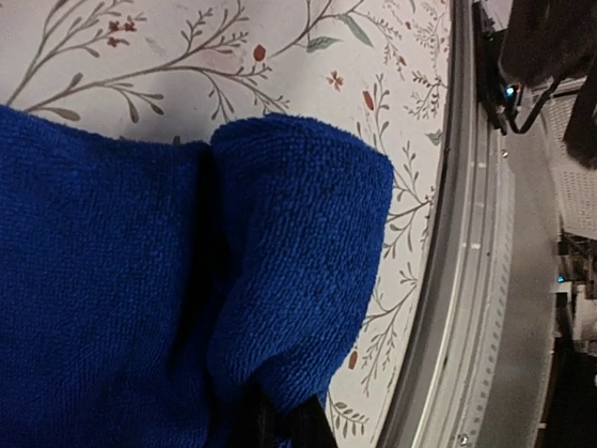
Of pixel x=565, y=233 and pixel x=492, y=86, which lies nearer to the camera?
pixel x=492, y=86
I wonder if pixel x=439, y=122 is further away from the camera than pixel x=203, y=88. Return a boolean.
true
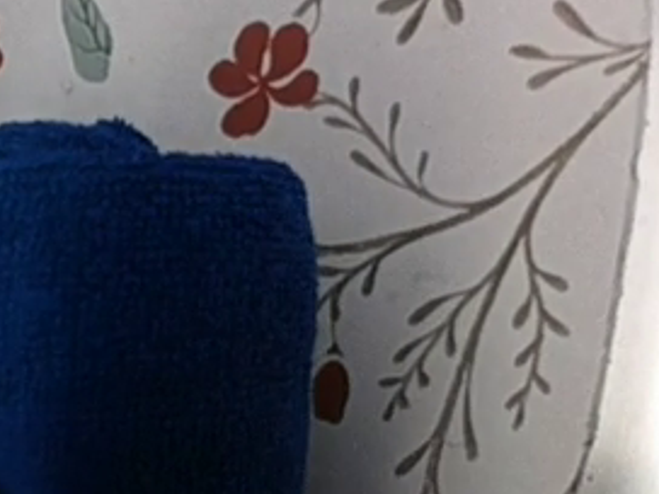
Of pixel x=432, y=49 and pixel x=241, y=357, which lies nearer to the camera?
pixel x=241, y=357
